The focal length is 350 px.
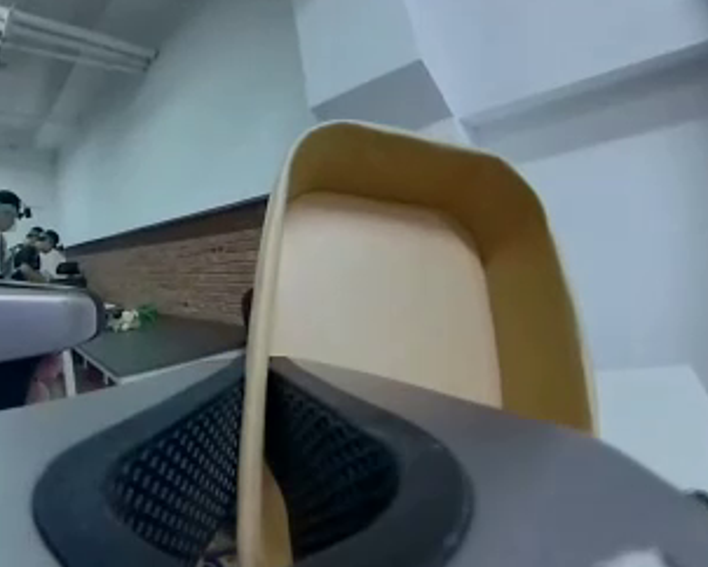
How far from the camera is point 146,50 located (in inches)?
79.00

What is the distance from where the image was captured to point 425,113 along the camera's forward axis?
97.5 centimetres

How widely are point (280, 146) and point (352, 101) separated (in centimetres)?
55.8

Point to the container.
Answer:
(425,291)

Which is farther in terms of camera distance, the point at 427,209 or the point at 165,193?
the point at 165,193

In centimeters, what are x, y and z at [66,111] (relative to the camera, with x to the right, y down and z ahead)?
(-343.8, -194.9, 298.9)

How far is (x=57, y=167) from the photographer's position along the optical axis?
411.2 cm

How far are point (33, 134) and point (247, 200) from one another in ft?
14.279

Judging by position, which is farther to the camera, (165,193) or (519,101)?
(165,193)

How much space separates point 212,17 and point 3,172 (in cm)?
454.8

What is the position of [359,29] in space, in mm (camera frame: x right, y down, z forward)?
(56, -754, 904)

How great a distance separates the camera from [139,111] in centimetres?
224.5

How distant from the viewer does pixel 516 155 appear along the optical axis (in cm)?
104.6

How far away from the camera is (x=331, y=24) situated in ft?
3.121

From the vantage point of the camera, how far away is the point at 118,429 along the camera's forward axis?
0.063 meters

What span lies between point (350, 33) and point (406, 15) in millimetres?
196

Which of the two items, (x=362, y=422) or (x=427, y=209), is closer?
(x=362, y=422)

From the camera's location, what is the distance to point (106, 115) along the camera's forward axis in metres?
2.695
